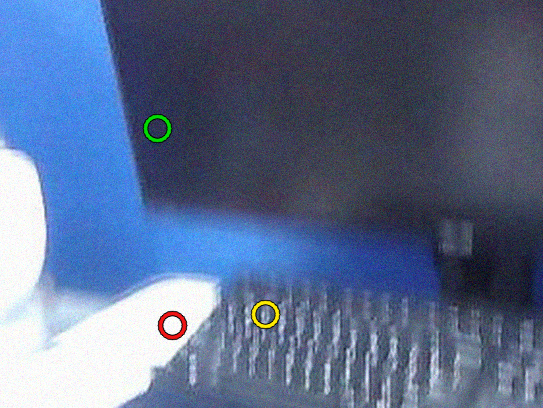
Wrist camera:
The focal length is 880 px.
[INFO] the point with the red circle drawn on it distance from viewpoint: 0.88 metres
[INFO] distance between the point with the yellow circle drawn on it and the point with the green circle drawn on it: 0.19 metres
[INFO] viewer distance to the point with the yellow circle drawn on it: 0.78 metres
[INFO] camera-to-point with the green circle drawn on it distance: 0.78 metres
